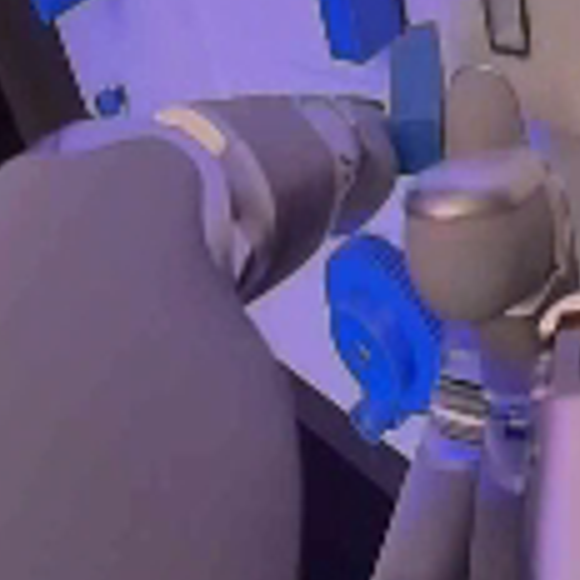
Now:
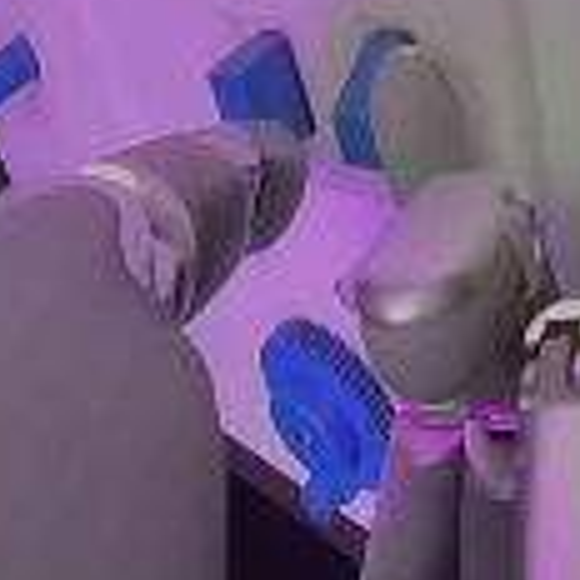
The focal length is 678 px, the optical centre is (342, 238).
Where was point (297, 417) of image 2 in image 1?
[357, 329]
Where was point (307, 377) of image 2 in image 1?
[370, 288]
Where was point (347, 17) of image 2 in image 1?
out of view
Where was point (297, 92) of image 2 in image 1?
out of view
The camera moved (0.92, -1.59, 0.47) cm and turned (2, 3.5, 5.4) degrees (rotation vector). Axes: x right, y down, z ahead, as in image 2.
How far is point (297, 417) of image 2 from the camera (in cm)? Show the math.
In image 1: (357, 329)
Lens distortion: too large to triangulate
Estimated depth ≈ 23.7 cm
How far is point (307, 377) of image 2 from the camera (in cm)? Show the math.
In image 1: (370, 288)
Lens distortion: too large to triangulate
Estimated depth ≈ 22.5 cm
